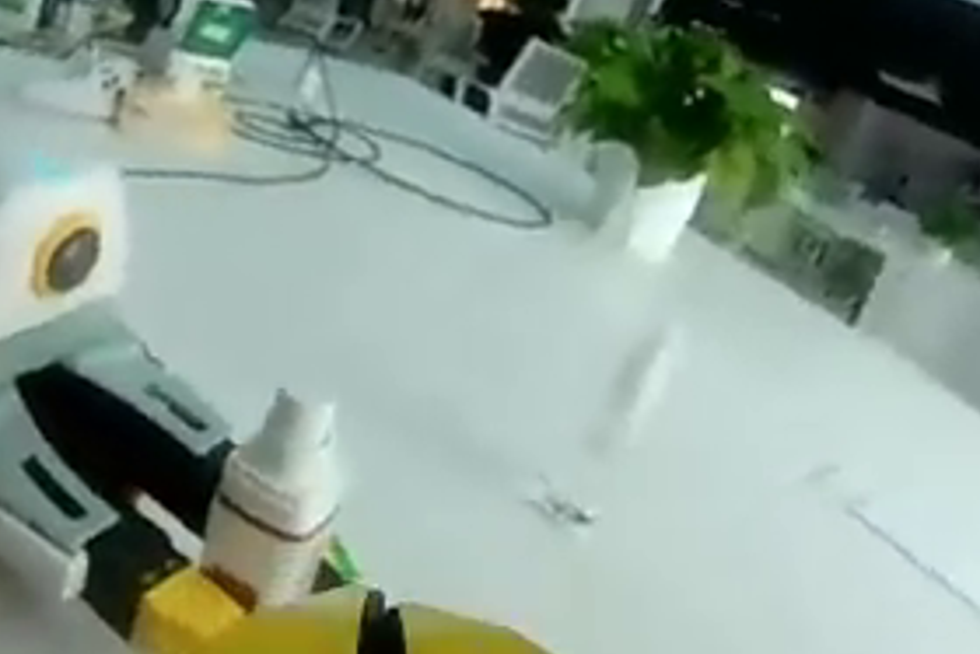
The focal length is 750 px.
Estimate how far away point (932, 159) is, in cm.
404.4
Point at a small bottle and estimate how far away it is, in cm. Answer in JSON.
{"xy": [274, 508], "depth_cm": 17.3}
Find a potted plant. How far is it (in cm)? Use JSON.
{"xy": [670, 96], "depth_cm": 84.5}
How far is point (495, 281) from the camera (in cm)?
67.0
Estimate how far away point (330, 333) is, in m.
0.469
